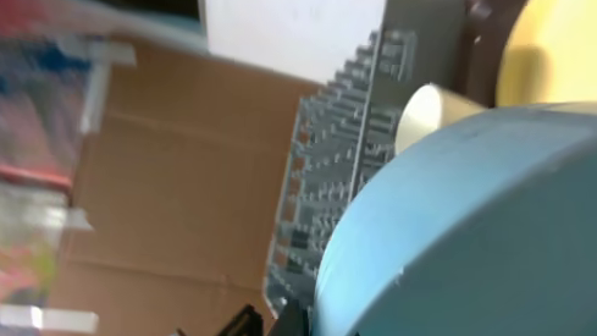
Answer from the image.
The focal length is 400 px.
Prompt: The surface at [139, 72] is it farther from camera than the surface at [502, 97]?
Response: Yep

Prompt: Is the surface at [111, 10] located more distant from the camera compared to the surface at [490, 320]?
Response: Yep

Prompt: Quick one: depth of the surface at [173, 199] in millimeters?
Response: Roughly 1047 millimeters

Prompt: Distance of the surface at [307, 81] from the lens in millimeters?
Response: Roughly 1132 millimeters

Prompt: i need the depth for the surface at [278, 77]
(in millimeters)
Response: Roughly 1118 millimeters

